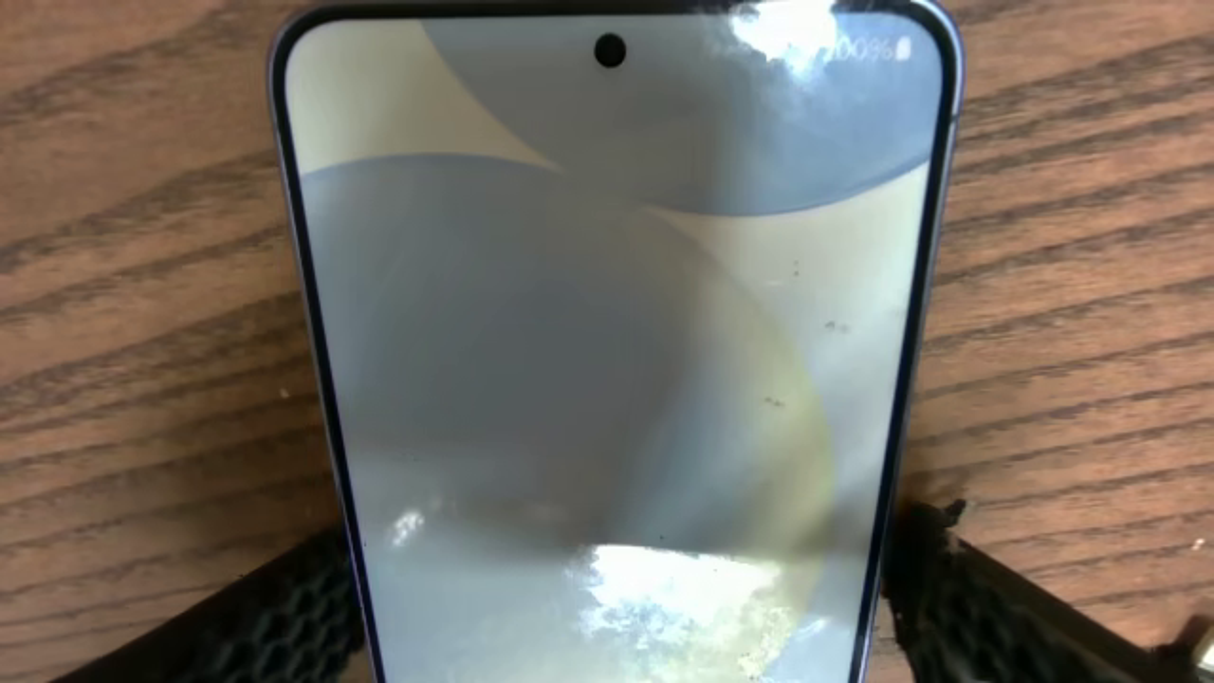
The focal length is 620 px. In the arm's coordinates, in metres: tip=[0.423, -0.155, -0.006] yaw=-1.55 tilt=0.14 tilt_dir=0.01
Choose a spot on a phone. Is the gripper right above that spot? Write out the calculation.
Phone: at (617, 186)
Spot straight below the gripper: (602, 560)
Error right in the picture ≈ 0.001 m
Error up in the picture ≈ 0.056 m
Picture right, in the arm's axes = (cos(yaw), sin(yaw)) = (cos(-1.55), sin(-1.55)) = (0.021, -1.000)
Picture up, in the arm's axes = (-sin(yaw), cos(yaw)) = (1.000, 0.021)
Move = error right * picture right + error up * picture up = 0.001 * (0.021, -1.000) + 0.056 * (1.000, 0.021) = (0.056, 0.000) m
Goal = tip + move = (0.423, -0.155) + (0.056, 0.000) = (0.479, -0.155) m
Distance to move = sqrt(0.056^2 + 0.000^2) = 0.056 m
Lined up (within 0.02 m)? 0.056 >= 0.02, so no
